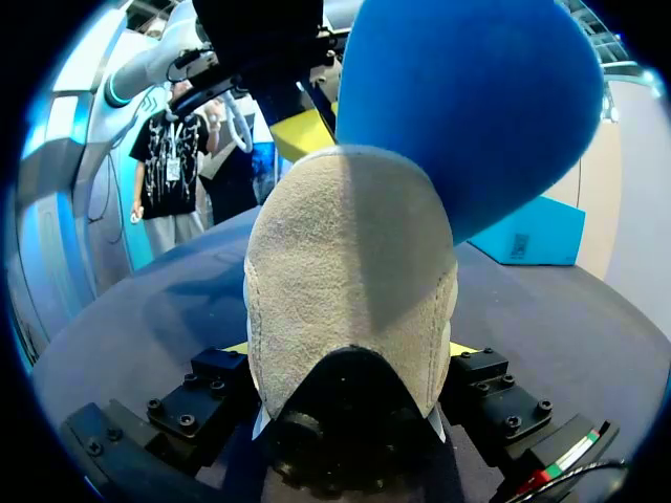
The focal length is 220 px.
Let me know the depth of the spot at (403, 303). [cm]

5.8 centimeters.

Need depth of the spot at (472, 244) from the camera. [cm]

43.9 centimeters.

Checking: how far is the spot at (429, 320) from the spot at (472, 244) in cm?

45.5 centimeters.

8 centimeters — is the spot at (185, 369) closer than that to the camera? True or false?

False.

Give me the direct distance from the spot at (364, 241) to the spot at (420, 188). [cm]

2.3 centimeters.

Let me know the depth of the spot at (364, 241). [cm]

5.8 centimeters.

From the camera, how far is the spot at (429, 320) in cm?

6.0 centimeters.

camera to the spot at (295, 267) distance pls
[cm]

6.0 centimeters.

